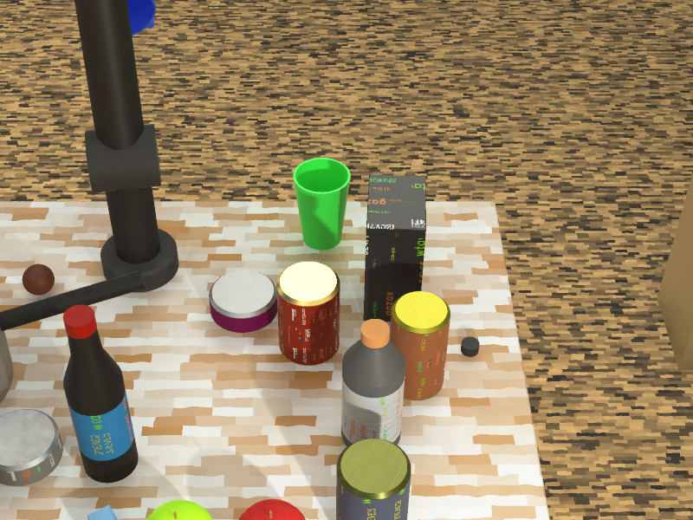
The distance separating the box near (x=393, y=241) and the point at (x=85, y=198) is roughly 1.79 metres.
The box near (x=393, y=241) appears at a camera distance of 1.29 metres.
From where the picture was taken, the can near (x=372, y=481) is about 1.07 metres away.
